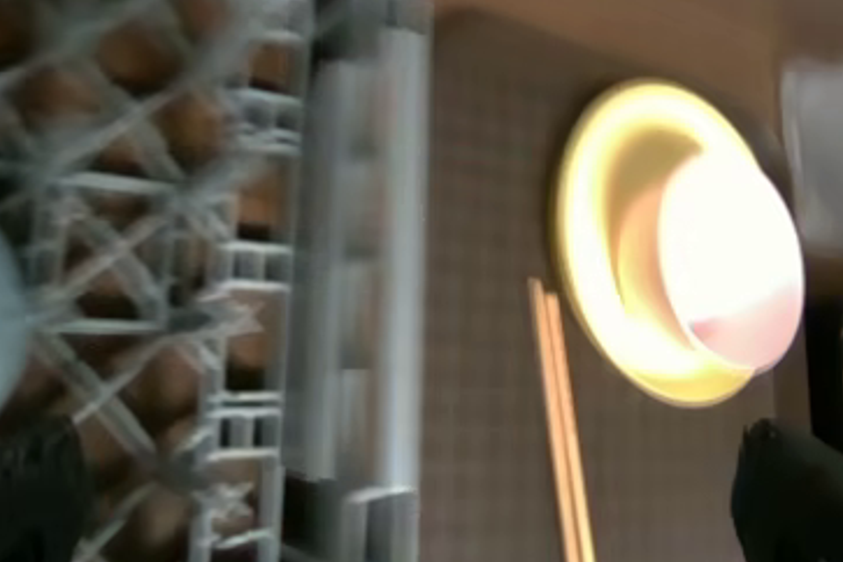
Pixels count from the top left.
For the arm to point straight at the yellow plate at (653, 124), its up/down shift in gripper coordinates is 9.4 cm down.
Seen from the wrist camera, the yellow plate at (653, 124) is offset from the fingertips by 15.5 cm to the right.
